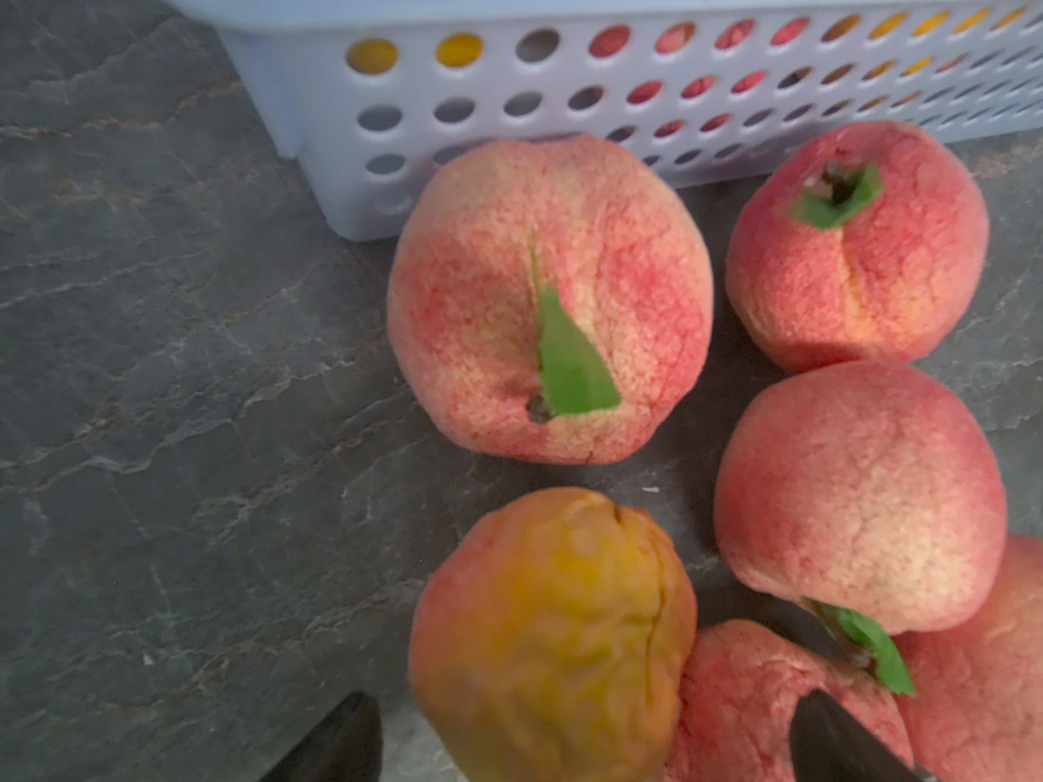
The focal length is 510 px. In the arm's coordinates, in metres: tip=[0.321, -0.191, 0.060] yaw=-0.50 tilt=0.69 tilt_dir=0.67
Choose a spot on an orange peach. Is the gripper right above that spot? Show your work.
Orange peach: pixel (553, 651)
Going straight down, the gripper lands at: (583, 712)
Error right in the picture ≈ -0.008 m
Error up in the picture ≈ 0.012 m
Picture right, in the arm's axes = (cos(yaw), sin(yaw)) = (cos(-0.50), sin(-0.50)) = (0.878, -0.479)
Picture up, in the arm's axes = (-sin(yaw), cos(yaw)) = (0.479, 0.878)
Move = error right × picture right + error up × picture up = -0.008 × (0.878, -0.479) + 0.012 × (0.479, 0.878) = (-0.001, 0.014) m
Goal = tip + move = (0.321, -0.191) + (-0.001, 0.014) = (0.320, -0.177) m
Length of the move = √((-0.001)² + 0.014²) = 0.014 m
Lined up (within 0.02 m)? 0.014 < 0.02, so yes
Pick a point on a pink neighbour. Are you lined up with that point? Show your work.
Pink neighbour: pixel (734, 753)
Going straight down, the gripper lands at: (583, 712)
Error right in the picture ≈ 0.038 m
Error up in the picture ≈ -0.016 m
Picture right, in the arm's axes = (cos(yaw), sin(yaw)) = (cos(-0.50), sin(-0.50)) = (0.878, -0.479)
Picture up, in the arm's axes = (-sin(yaw), cos(yaw)) = (0.479, 0.878)
Move = error right × picture right + error up × picture up = 0.038 × (0.878, -0.479) + (-0.016) × (0.479, 0.878) = (0.026, -0.032) m
Goal = tip + move = (0.321, -0.191) + (0.026, -0.032) = (0.347, -0.223) m
Length of the move = √(0.026² + (-0.032)²) = 0.041 m
Lined up (within 0.02 m)? 0.041 ≥ 0.02, so no
